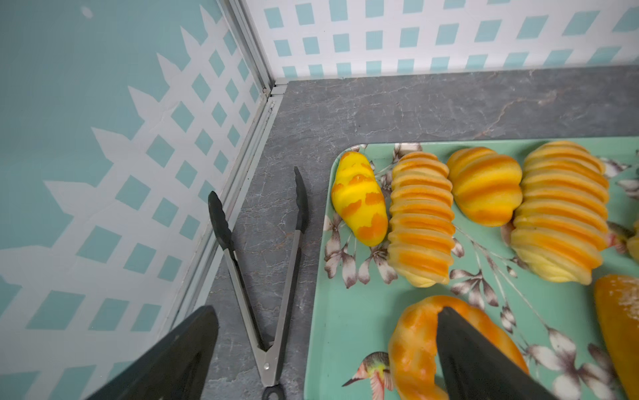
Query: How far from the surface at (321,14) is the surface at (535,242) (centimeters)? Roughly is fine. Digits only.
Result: 43
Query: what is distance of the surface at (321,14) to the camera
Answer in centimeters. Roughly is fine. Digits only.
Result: 39
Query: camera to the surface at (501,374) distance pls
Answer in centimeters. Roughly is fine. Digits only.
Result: 6
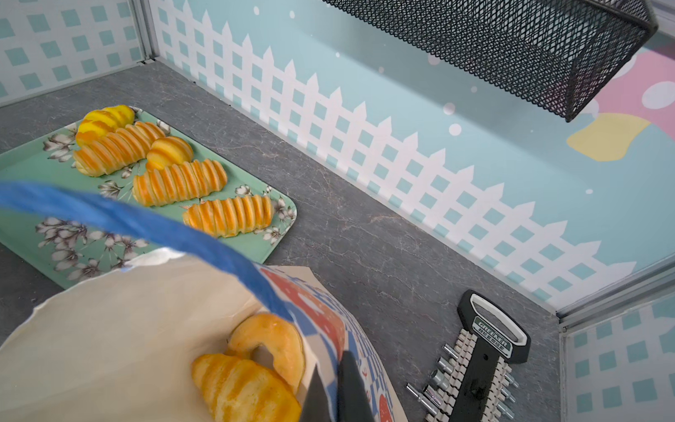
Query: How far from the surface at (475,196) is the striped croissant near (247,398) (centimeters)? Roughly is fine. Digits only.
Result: 50
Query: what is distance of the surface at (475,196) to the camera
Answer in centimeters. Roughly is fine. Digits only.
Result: 55
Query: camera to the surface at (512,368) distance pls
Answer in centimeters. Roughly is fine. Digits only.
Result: 47
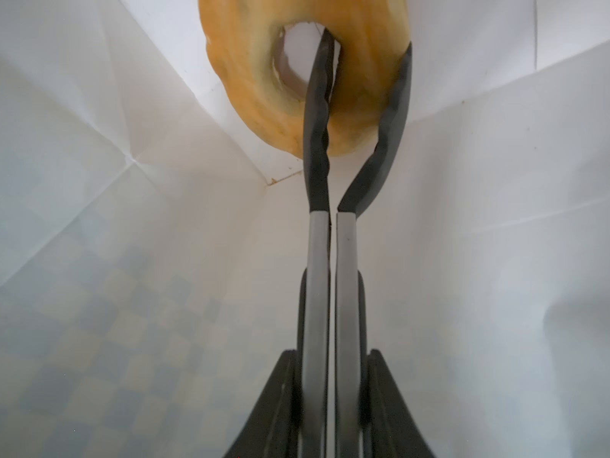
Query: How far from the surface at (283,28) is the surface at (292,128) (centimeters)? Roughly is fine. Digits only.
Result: 5
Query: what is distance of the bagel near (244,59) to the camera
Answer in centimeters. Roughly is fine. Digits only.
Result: 13
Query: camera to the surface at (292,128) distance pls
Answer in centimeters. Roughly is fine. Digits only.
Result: 15
